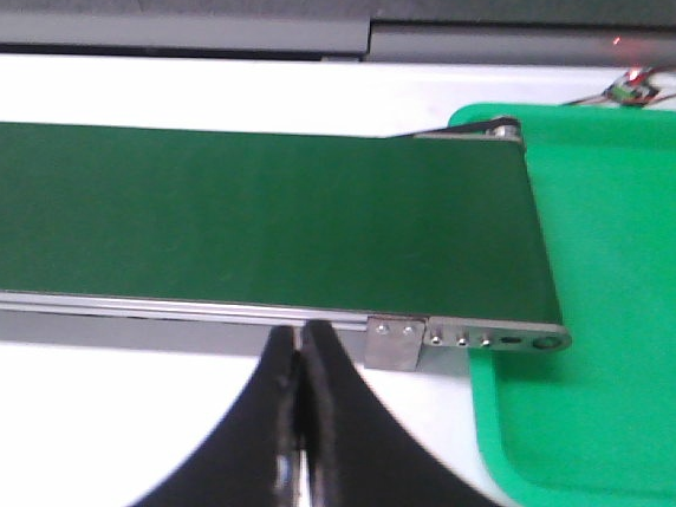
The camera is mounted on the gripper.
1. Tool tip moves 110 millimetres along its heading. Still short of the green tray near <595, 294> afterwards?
yes
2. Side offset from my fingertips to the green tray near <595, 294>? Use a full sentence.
The horizontal offset in the image from the tool tip to the green tray near <595, 294> is 21 centimetres right.
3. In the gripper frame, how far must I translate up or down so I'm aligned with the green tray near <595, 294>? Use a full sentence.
For the arm to point straight at the green tray near <595, 294>, its up/down shift in the tool frame is 13 centimetres down.
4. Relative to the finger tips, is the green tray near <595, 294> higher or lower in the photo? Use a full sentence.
In the photo, the green tray near <595, 294> appears higher than the finger tips.
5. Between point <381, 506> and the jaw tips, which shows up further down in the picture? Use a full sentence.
In the picture, point <381, 506> appears further down.
